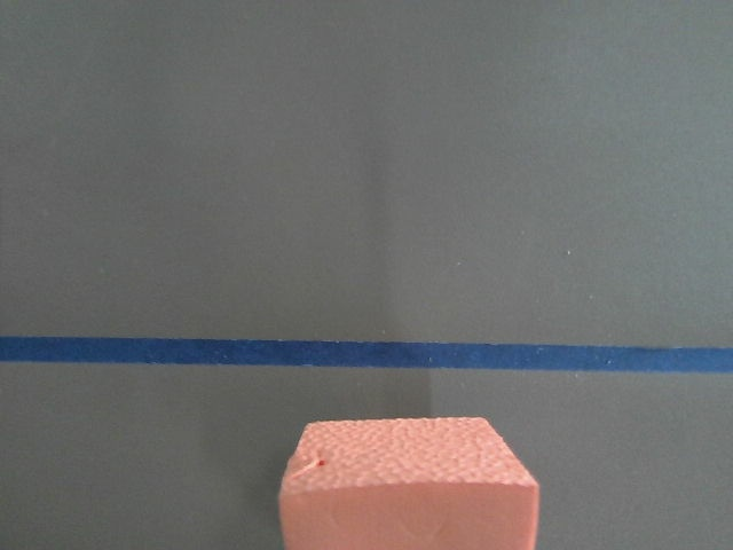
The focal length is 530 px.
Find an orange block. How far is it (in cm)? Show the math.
Pixel: (406, 484)
Opposite edges: (282, 483), (536, 483)
Size in the image = 536 − 282 = 254 px
Real size ≈ 6.1 cm
Distance from the camera = focal length × real size / size in the image = 530 × 6.1 / 254 = 12.7 cm
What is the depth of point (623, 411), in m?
0.206
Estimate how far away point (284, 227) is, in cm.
20.8
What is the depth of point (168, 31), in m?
0.212
